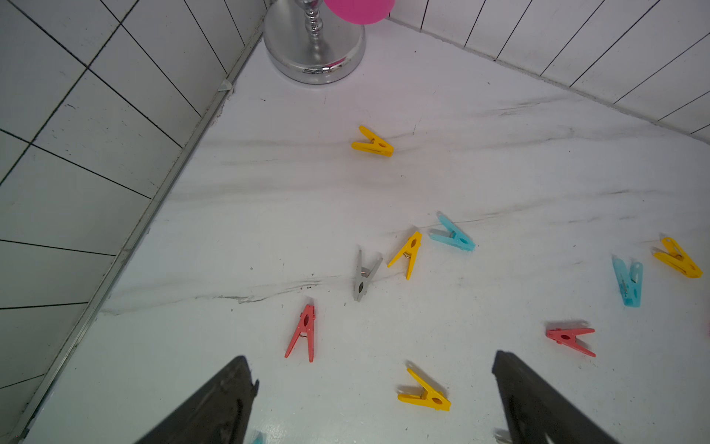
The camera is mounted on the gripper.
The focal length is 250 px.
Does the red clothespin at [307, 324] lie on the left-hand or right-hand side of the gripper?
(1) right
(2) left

(2)

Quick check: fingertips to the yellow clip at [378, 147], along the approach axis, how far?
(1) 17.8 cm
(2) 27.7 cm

(2)

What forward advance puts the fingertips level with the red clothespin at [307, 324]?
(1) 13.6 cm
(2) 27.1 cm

(1)

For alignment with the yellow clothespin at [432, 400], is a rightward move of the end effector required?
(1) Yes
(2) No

(1)

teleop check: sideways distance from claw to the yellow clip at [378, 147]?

1.9 cm to the right.

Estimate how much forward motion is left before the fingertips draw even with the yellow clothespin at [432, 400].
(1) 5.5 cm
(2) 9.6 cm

(2)

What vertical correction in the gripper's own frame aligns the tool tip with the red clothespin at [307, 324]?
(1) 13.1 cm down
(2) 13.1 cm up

(1)

